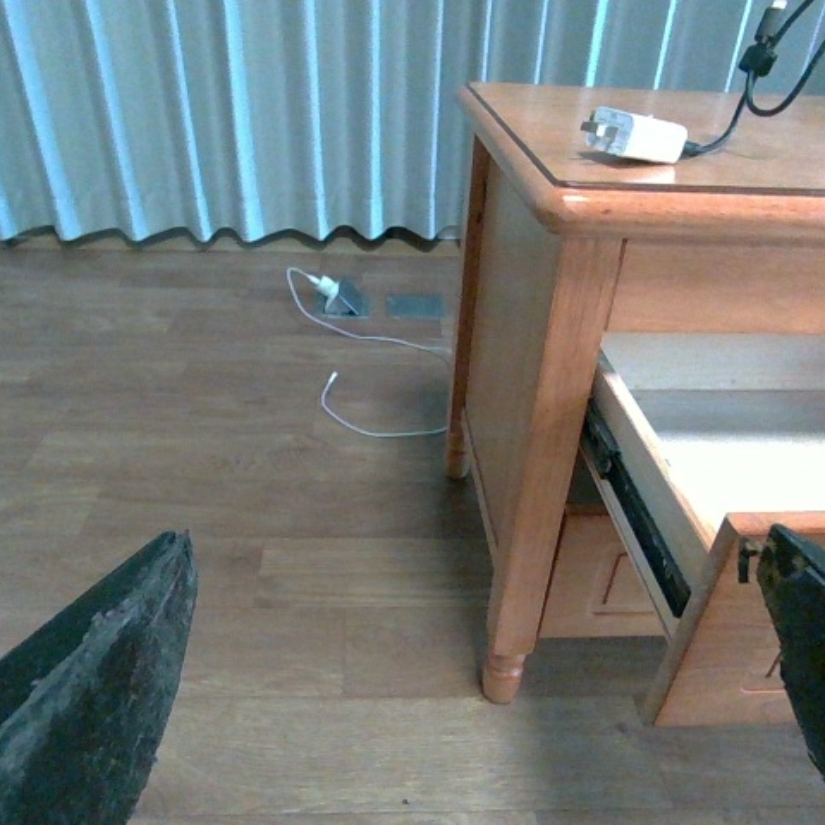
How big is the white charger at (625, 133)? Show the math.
Physical size: about 6.2 cm
Endpoints: (583, 125), (682, 146)
Apparent size = sqrt((682 - 583)^2 + (146 - 125)^2) = 101 px
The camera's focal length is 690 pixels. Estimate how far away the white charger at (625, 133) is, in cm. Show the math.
Depth = focal length * physical size / apparent size = 690 * 6.2 / 101 = 42.4 cm
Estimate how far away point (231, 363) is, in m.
1.234
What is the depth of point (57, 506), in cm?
90.7
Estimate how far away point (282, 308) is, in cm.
144.0
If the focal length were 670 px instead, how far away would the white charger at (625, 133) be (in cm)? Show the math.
Depth = focal length * physical size / apparent size = 670 * 6.2 / 101 = 41.1 cm
